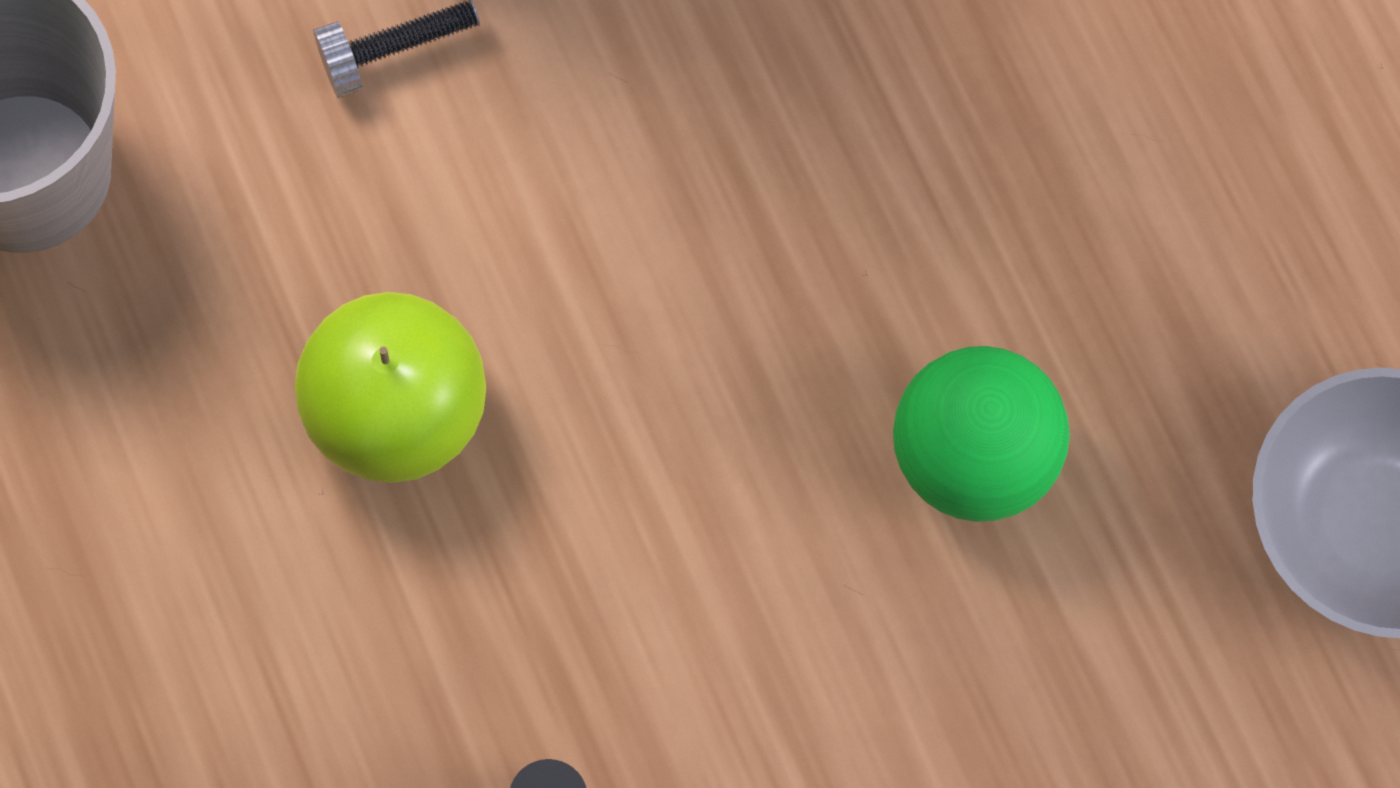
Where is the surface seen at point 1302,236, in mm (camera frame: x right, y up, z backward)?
(200, 52, -1071)

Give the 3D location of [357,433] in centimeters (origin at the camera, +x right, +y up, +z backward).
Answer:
(-10.5, -1.2, -99.1)

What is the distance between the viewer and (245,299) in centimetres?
105.2

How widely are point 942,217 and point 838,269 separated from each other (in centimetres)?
3.9

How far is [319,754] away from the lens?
100.8cm

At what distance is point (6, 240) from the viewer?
103.4cm

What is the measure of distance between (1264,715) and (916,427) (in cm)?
14.6

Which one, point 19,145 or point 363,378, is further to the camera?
point 19,145

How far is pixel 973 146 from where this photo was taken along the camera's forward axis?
3.532 feet

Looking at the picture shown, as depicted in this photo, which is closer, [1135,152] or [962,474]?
[962,474]

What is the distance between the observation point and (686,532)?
1033 mm

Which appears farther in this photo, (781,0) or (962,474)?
(781,0)

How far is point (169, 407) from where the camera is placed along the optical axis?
3.413 ft

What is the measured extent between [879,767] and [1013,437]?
0.372 feet

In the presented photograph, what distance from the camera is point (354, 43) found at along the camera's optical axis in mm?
1064

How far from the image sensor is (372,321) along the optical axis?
3.267ft

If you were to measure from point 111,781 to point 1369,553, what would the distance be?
0.41 metres
